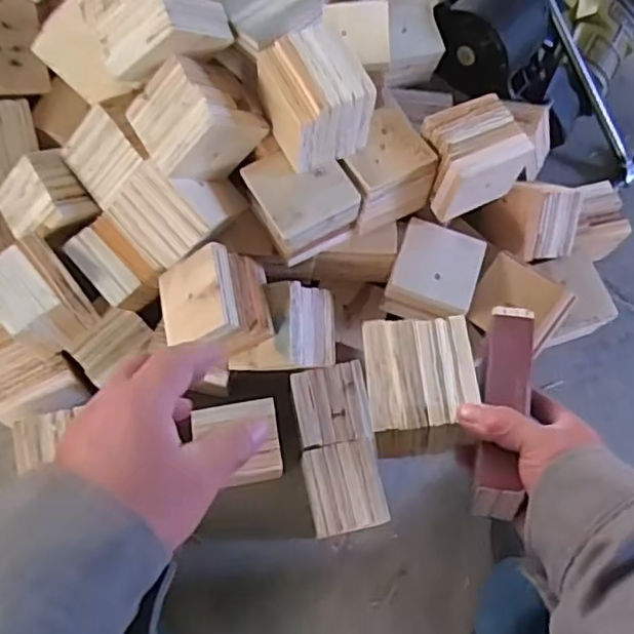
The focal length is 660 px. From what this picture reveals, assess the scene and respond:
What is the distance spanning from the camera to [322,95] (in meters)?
0.611

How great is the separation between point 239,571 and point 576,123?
0.786 metres

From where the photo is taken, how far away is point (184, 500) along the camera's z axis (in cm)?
32.8

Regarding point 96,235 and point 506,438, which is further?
point 96,235

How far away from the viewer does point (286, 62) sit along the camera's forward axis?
2.051 ft

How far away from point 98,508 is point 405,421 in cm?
24.0

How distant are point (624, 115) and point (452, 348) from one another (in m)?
0.748

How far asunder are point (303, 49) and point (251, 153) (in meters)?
0.131

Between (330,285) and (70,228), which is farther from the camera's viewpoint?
(330,285)

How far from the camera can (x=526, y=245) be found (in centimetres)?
81.5

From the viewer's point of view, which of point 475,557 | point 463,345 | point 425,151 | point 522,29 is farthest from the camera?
point 522,29

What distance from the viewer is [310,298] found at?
0.745 m

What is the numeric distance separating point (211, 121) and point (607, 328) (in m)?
0.600

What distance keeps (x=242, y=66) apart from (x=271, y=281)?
23.7cm

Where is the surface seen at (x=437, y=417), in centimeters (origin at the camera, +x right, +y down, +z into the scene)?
(8.7, 7.2, 47.8)

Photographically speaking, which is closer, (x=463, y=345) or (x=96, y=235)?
(x=463, y=345)

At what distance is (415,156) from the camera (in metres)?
0.701

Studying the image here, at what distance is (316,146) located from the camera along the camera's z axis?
0.657 meters

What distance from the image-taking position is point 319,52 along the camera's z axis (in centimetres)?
62.1

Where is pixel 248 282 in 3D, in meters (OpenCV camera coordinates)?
(-0.074, -0.037, 0.712)

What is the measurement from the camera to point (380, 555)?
2.587 feet

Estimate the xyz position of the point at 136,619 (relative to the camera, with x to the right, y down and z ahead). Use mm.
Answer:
(-88, 147, 322)

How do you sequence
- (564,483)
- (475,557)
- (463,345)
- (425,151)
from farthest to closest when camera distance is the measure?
1. (475,557)
2. (425,151)
3. (463,345)
4. (564,483)
